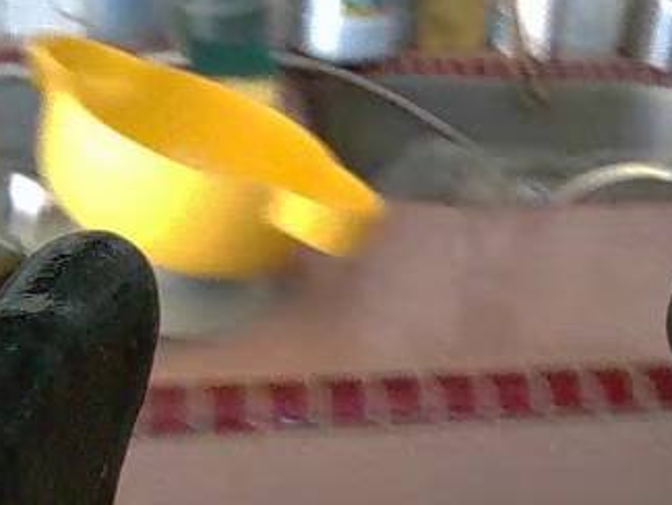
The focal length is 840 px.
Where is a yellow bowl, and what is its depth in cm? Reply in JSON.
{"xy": [156, 156], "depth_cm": 26.4}
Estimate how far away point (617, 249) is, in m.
0.393
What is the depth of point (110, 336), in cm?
8.5
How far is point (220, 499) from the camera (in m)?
0.278
